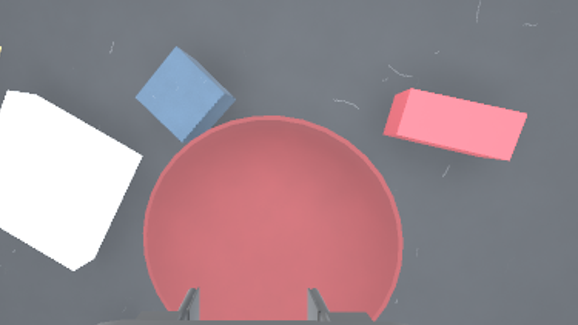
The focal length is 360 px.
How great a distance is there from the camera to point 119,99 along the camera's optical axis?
31.5cm

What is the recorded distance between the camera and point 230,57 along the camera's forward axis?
1.020 feet

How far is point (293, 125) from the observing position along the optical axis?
0.856 feet

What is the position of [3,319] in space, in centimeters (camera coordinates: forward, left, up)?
(33.4, 30.4, -16.6)

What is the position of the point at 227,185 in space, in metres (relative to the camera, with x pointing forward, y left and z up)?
(0.310, 0.056, -0.021)

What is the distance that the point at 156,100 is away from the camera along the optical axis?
0.872ft

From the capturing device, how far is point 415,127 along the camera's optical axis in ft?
0.884

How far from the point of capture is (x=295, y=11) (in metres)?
0.307

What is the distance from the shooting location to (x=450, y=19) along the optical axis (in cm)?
30.6

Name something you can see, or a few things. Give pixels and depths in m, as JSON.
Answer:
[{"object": "box", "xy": [51, 179], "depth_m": 0.286}, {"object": "cube", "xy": [184, 96], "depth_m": 0.265}, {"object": "bowl", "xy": [272, 224], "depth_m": 0.316}, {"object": "block", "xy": [455, 123], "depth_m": 0.269}]

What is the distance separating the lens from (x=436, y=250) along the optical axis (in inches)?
12.55
